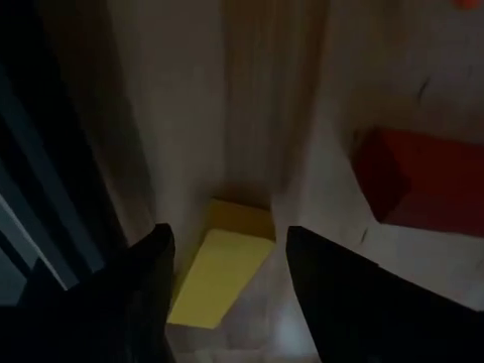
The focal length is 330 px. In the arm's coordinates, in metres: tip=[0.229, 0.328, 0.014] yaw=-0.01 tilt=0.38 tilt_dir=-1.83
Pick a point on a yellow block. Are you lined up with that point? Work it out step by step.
Yellow block: at (220, 264)
Going straight down, the gripper lands at: (237, 241)
Gap right in the image ~ -0.005 m
Gap up in the image ~ -0.011 m
Image right, in the arm's axes = (cos(yaw), sin(yaw)) = (cos(-0.01), sin(-0.01)) = (1.000, -0.010)
Image up, in the arm's axes = (-sin(yaw), cos(yaw)) = (0.010, 1.000)
Move = gap right * image right + gap up * image up = -0.005 * (1.000, -0.010) + (-0.011) * (0.010, 1.000) = (-0.005, -0.011) m
Goal = tip + move = (0.229, 0.328) + (-0.005, -0.011) = (0.224, 0.317) m
Distance to move = sqrt((-0.005)**2 + (-0.011)**2) = 0.012 m
Lined up (within 0.02 m)? 0.012 < 0.02, so yes
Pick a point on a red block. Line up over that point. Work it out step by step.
Red block: at (442, 187)
Going straight down, the gripper lands at: (237, 241)
Gap right in the image ~ 0.049 m
Gap up in the image ~ 0.033 m
Image right, in the arm's axes = (cos(yaw), sin(yaw)) = (cos(-0.01), sin(-0.01)) = (1.000, -0.010)
Image up, in the arm's axes = (-sin(yaw), cos(yaw)) = (0.010, 1.000)
Move = gap right * image right + gap up * image up = 0.049 * (1.000, -0.010) + 0.033 * (0.010, 1.000) = (0.049, 0.033) m
Goal = tip + move = (0.229, 0.328) + (0.049, 0.033) = (0.278, 0.361) m
Distance to move = sqrt(0.049**2 + 0.033**2) = 0.059 m
Lined up already (within 0.02 m)? 0.059 >= 0.02, so no
